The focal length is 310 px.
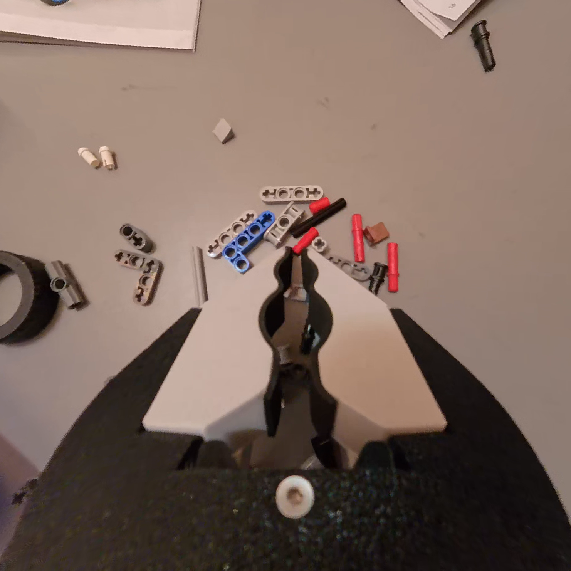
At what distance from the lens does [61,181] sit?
166 millimetres

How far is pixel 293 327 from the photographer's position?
149 mm

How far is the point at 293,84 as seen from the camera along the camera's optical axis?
0.17 metres

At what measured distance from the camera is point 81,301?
5.97 inches

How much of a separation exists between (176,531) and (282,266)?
0.09m

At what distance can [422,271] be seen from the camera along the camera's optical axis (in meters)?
0.15

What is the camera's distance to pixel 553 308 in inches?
5.64

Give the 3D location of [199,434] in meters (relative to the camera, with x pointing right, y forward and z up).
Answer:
(-0.017, 0.064, -0.030)

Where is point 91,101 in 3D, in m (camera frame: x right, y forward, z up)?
(-0.104, 0.171, 0.099)

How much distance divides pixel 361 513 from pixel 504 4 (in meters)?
0.25

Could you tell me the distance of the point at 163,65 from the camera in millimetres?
172

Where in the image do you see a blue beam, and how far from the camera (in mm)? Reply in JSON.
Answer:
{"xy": [247, 240], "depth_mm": 150}

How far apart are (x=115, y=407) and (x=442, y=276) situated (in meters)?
0.14

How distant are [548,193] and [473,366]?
9.6 centimetres

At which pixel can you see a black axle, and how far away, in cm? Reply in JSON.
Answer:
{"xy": [319, 217], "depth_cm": 15.2}

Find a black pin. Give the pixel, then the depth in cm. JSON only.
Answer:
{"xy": [481, 44], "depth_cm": 15.8}

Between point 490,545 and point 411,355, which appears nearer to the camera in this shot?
point 490,545

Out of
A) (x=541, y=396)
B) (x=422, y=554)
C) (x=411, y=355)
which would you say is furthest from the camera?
(x=541, y=396)

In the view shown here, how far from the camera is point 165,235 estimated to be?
15.9 centimetres

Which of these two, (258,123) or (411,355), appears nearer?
(411,355)
